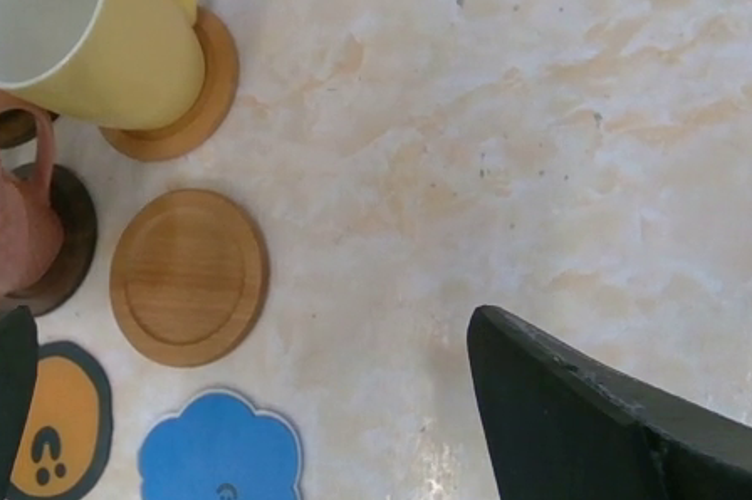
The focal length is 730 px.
- What is the remaining forward travel for the fingers to reach the wooden coaster at (188, 260)?
A: 0.298 metres B: 0.142 metres C: 0.068 metres
- B
- Sideways distance, fingertips to the wooden coaster at (188, 260)?
A: right: 0.037 metres B: left: 0.037 metres
- B
